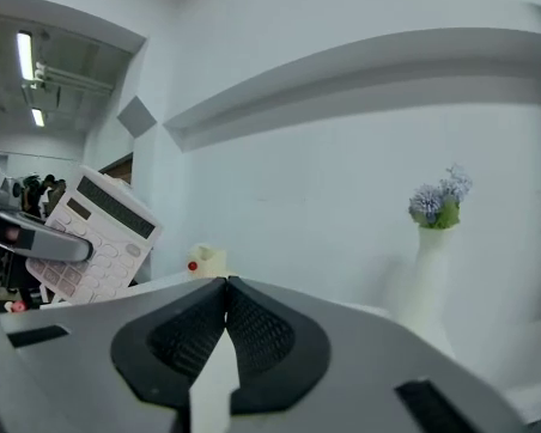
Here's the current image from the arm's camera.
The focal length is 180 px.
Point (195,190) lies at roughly 95 cm from the camera.
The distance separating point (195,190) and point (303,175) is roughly 61 cm.
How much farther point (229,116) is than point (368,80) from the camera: 30 cm.
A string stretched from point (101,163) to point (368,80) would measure 309 cm.
